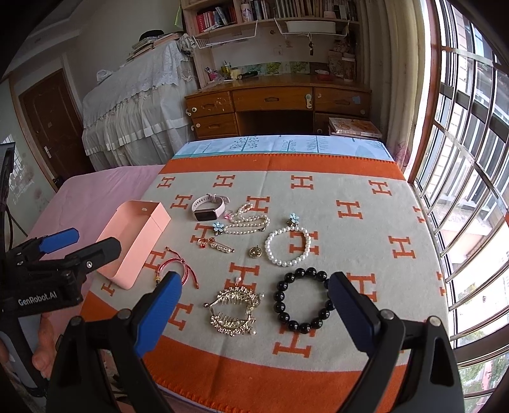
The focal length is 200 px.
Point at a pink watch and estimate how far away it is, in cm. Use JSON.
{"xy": [207, 214], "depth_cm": 35.0}
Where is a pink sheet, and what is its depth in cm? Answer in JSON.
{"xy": [89, 204], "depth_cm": 75.2}
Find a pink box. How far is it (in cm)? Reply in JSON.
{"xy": [138, 222], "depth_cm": 38.5}
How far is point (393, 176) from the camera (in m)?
0.367
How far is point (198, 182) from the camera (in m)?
0.449
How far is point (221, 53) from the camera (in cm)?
117.9
